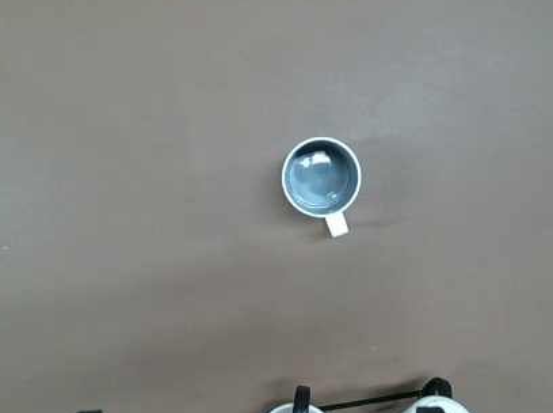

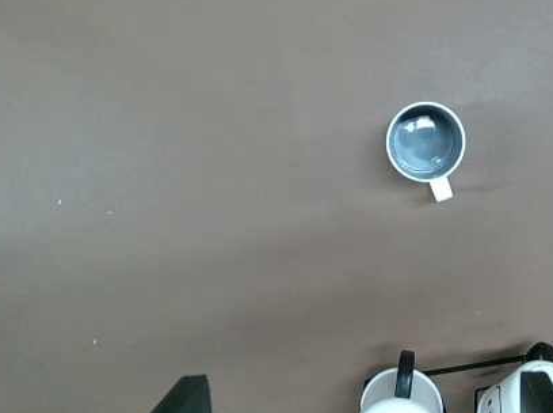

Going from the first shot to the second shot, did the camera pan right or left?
Left.

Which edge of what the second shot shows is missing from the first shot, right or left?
Left.

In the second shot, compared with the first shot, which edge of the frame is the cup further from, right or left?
Left.

